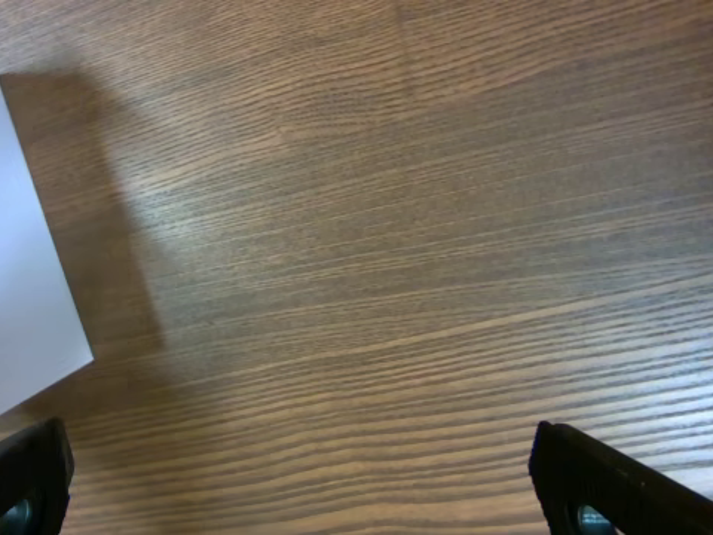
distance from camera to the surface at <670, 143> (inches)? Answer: About 10.0 inches.
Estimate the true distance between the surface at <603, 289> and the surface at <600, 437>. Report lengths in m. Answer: The distance is about 0.086 metres.
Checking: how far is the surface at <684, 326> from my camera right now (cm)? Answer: 26.9 centimetres.
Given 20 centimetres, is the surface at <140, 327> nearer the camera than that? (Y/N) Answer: N.
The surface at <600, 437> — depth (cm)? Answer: Somewhere near 28.3 centimetres.
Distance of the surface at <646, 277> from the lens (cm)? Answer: Approximately 26.6 centimetres.
